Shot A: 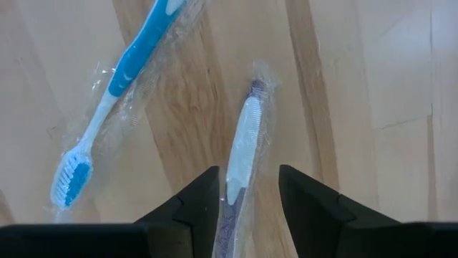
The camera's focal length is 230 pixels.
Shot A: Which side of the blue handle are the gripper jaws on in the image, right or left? right
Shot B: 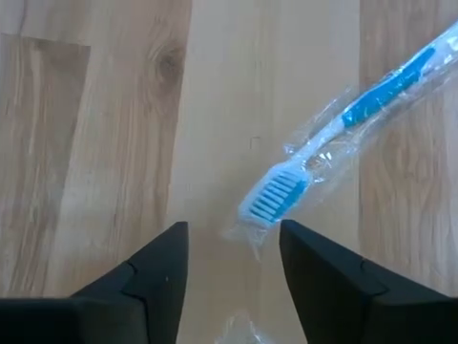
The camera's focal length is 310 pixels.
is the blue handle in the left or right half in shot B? right
